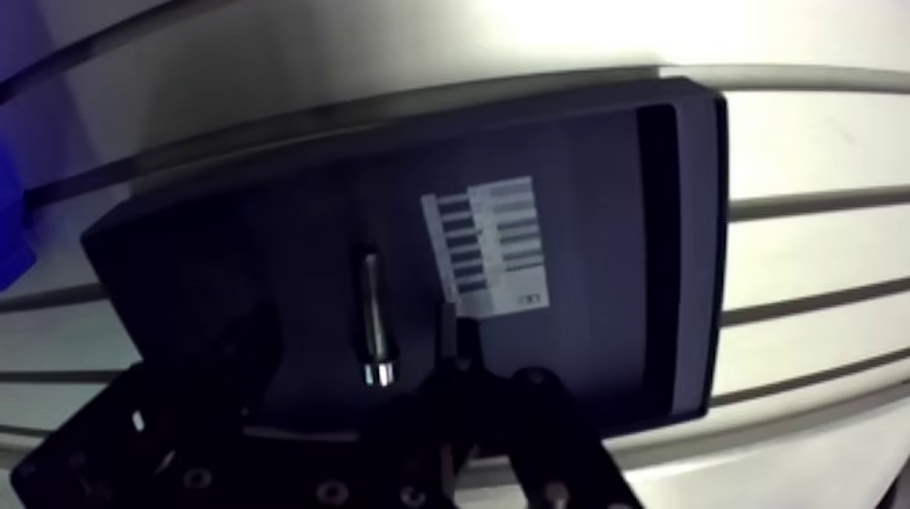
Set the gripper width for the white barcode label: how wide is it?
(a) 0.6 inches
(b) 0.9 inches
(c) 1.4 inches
c
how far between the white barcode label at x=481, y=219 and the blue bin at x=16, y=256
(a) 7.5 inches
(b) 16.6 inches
a
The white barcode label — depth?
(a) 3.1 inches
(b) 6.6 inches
b
